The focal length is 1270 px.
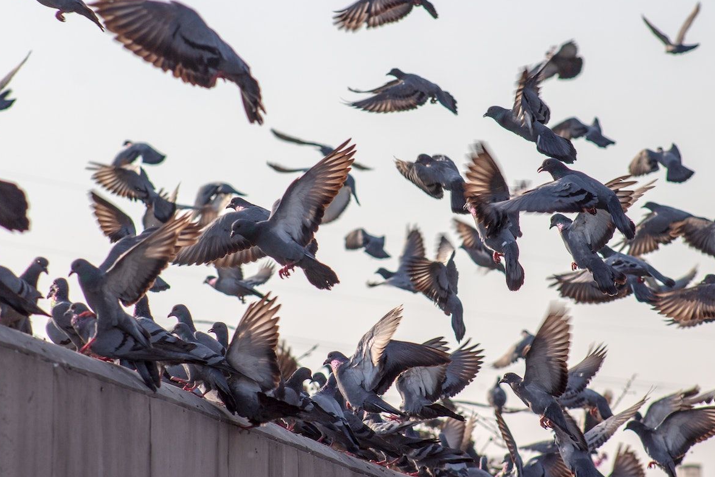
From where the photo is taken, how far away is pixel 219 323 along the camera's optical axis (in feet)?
43.1

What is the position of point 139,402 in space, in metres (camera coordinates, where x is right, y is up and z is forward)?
(-1.40, -1.05, 8.13)

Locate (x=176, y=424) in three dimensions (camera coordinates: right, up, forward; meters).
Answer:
(-1.24, -1.27, 8.64)

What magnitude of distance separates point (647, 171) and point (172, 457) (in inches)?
495

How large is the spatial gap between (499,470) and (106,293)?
14.5 m

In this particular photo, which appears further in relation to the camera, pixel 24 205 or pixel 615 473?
pixel 615 473

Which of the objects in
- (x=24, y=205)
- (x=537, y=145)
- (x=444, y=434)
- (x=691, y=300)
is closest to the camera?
(x=24, y=205)

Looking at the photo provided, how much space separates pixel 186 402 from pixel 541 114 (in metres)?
5.68

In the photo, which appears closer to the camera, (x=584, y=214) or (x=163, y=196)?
(x=584, y=214)

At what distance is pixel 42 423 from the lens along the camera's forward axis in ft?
22.6

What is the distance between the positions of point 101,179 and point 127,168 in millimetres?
415

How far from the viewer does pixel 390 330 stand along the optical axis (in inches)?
493

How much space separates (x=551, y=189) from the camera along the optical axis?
38.8 ft

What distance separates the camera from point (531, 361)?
14107 mm

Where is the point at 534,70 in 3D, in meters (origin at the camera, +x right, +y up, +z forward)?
(1.94, 1.84, 13.88)

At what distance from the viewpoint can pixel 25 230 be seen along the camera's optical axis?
319 inches

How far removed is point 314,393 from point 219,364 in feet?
10.7

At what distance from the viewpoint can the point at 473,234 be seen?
20104 millimetres

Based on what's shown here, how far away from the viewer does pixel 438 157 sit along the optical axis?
616 inches

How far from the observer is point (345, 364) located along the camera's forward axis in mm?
13270

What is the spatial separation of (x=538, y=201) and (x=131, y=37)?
13.1ft

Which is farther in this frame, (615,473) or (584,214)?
(615,473)

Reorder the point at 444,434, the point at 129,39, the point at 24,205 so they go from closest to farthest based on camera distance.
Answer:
the point at 24,205 → the point at 129,39 → the point at 444,434
